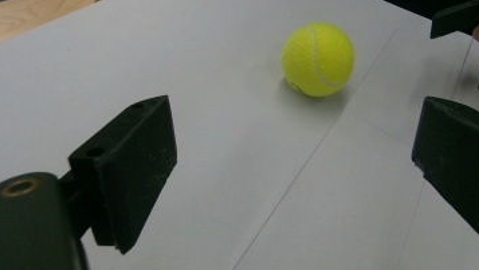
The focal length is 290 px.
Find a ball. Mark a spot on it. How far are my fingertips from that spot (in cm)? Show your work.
Where the fingertips would meet: pixel (289, 124), depth ≈ 10.8 cm
Ball: pixel (317, 59), depth ≈ 24.3 cm
Forward = object depth - fingertip depth = 24.3 - 10.8 = 13.5 cm
Right of the fingertips ≈ 2.9 cm
Down from the fingertips ≈ -6.0 cm
Straight-line distance = √(forward² + right² + down²) = √(13.5² + 2.9² + (-6.0)²) = 15.1 cm
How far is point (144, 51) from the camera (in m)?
0.292
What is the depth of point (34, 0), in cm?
34.9
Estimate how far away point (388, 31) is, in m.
0.391
